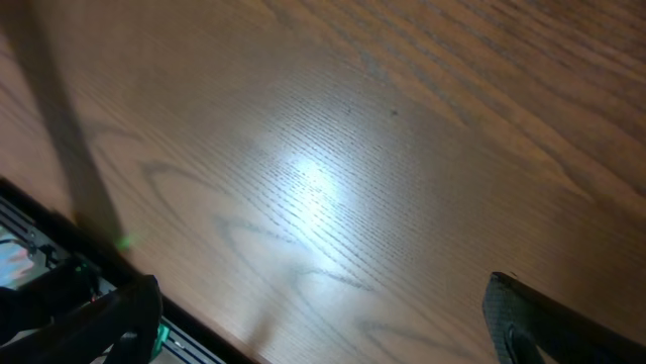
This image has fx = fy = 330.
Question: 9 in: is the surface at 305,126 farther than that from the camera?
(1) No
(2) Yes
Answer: 2

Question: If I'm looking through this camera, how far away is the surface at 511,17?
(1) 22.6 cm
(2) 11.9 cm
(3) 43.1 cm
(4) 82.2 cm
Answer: 1

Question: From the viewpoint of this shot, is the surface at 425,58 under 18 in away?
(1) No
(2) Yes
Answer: 2

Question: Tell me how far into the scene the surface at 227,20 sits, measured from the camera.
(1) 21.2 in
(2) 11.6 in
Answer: 2

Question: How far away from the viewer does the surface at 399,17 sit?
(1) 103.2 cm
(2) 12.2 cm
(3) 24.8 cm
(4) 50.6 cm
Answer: 3

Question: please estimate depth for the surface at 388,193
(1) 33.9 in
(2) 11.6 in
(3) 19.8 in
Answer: 2

